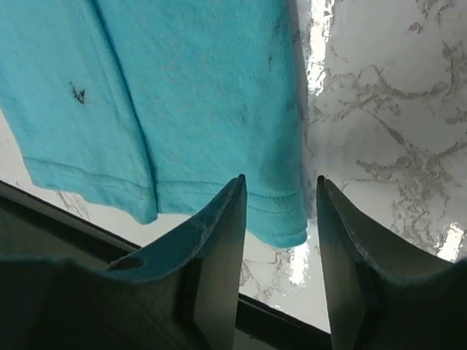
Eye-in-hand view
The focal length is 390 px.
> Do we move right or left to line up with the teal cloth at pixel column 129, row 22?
Left
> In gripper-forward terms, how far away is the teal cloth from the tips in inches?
2.5 in
